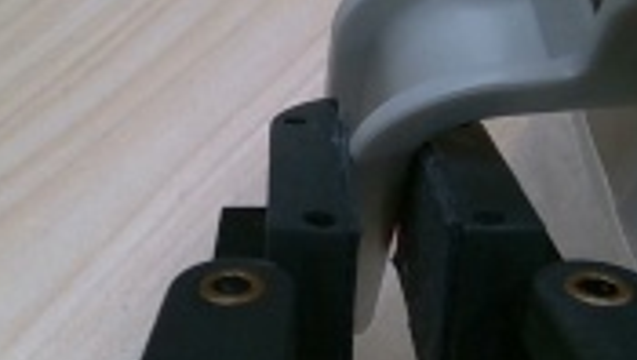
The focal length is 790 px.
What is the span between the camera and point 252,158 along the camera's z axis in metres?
0.183

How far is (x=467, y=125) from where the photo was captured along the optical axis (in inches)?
4.03

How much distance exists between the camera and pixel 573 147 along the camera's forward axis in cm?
18.1

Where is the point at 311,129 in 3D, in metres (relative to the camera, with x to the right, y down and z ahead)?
(-0.001, -0.007, 0.110)

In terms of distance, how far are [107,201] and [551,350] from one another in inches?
5.02

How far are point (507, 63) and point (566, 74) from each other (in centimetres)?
1.3

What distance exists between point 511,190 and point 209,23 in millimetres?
133

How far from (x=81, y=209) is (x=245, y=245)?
9.2 cm

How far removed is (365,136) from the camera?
10.1 centimetres

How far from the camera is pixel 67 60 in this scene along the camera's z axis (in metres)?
0.200

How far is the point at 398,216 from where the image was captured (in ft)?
0.376

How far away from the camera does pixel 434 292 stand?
87 millimetres

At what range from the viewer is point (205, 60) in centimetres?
19.8

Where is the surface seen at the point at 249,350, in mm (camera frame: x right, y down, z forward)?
(-6, 15, 67)

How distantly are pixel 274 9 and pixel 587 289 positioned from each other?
0.145 metres

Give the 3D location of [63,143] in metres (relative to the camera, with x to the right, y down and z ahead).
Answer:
(-0.060, -0.009, 0.187)

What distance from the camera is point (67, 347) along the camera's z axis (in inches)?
6.35
